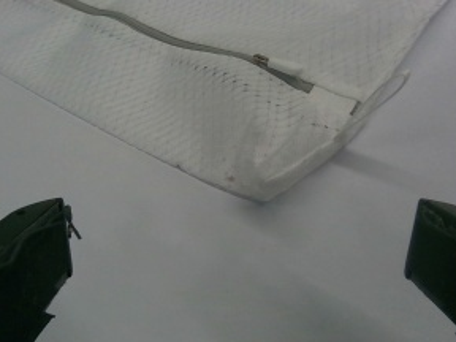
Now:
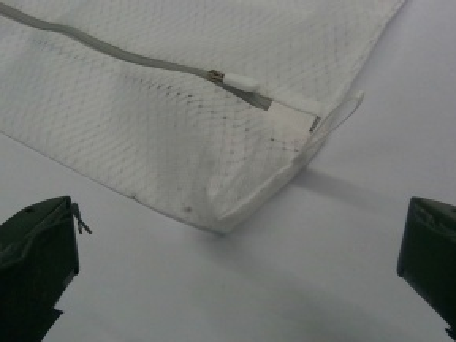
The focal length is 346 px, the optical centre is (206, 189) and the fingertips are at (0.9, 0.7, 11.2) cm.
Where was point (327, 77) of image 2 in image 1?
[368, 65]
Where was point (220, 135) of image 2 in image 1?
[265, 111]
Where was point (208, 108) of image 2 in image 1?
[253, 87]
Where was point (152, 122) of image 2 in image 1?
[198, 100]
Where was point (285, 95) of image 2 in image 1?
[327, 81]
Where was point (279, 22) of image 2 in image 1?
[323, 14]
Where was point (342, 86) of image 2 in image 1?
[384, 74]
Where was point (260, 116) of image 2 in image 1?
[302, 98]
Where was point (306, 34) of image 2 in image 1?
[349, 24]
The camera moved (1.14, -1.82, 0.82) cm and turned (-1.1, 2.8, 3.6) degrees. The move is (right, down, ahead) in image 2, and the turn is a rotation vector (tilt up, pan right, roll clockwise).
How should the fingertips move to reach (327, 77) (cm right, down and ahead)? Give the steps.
Same point in image 1: (368, 65)
Lens distortion: small
Without the rotation = (368, 65) rotated by (1.1, -2.8, -3.6) degrees = (341, 51)
Disparity in y = 51 - 77 = -26 px
Pixels from centre = 51 - 189 = -138 px
Depth = (focal length * move down - pixels from centre * move ahead) / disparity = (346 * (-1.82) - (-138) * 0.82) / (-26) = (-629.72 - (-113.16)) / (-26) = -516.56 / (-26) = 19.9 cm
Right of the camera = (x - centre x) * depth / focal length = (327 - 206) * 19.9 / 346 = 7.0 cm
Down from the camera = (y - centre y) * depth / focal length = (77 - 189) * 19.9 / 346 = -6.4 cm
From the fingertips = (right, down, depth) - fingertips = (7.0, -6.4, 19.9) - (0.9, 0.7, 11.2) = (6.1, -7.1, 8.7) cm
If I closed now, would that point be between the fingertips? no
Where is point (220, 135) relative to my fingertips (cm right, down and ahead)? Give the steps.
Same point in image 1: (265, 111)
Lens distortion: small
Without the rotation = (265, 111) rotated by (1.1, -2.8, -3.6) degrees = (243, 102)
Disparity in y = 102 - 135 = -33 px
Pixels from centre = 102 - 189 = -87 px
Depth = (focal length * move down - pixels from centre * move ahead) / disparity = (346 * (-1.82) - (-87) * 0.82) / (-33) = (-629.72 - (-71.34)) / (-33) = -558.38 / (-33) = 16.9 cm
Right of the camera = (x - centre x) * depth / focal length = (220 - 206) * 16.9 / 346 = 0.7 cm
Down from the camera = (y - centre y) * depth / focal length = (135 - 189) * 16.9 / 346 = -2.6 cm
From the fingertips = (right, down, depth) - fingertips = (0.7, -2.6, 16.9) - (0.9, 0.7, 11.2) = (-0.2, -3.3, 5.7) cm
If I closed now, would that point be between the fingertips? no
